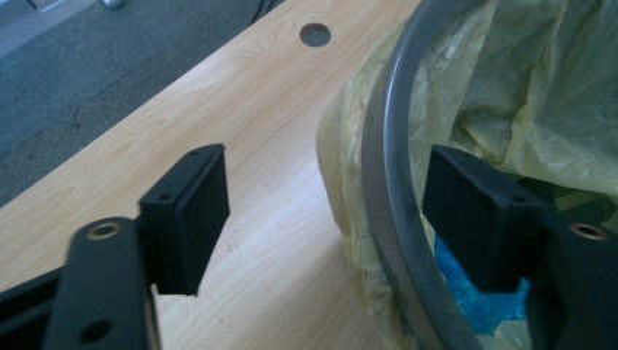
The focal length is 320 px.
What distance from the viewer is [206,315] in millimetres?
351

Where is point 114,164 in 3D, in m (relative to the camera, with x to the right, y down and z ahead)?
(-0.253, -0.013, 0.410)

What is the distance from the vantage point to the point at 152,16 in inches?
50.32

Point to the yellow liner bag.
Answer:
(343, 168)

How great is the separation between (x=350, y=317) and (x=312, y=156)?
0.199m

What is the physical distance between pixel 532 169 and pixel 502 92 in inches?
2.42

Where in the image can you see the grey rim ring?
(386, 181)

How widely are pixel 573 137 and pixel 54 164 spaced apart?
1332mm

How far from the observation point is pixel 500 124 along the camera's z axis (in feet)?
0.801

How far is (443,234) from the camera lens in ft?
0.324

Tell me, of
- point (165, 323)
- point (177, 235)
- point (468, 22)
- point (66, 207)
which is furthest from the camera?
point (66, 207)

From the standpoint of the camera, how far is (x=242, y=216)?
0.390 meters

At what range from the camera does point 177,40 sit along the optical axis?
124.1cm

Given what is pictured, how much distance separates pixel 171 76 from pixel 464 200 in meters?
1.284

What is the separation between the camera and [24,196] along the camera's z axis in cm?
39.4

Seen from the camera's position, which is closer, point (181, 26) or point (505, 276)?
point (505, 276)

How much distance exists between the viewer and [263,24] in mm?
494

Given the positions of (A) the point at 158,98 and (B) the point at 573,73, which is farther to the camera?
(A) the point at 158,98

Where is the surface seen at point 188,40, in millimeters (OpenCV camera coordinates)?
(-470, -531, 1243)
